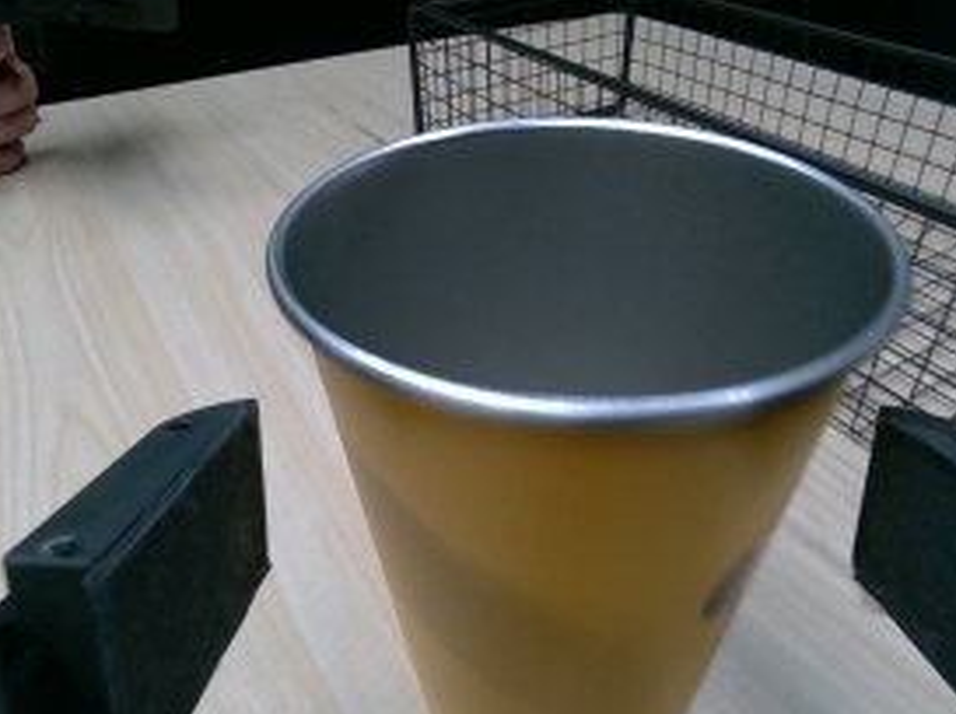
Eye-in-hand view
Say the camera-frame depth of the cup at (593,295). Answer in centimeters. approximately 15.1 cm
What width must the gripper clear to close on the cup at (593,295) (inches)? approximately 2.9 in
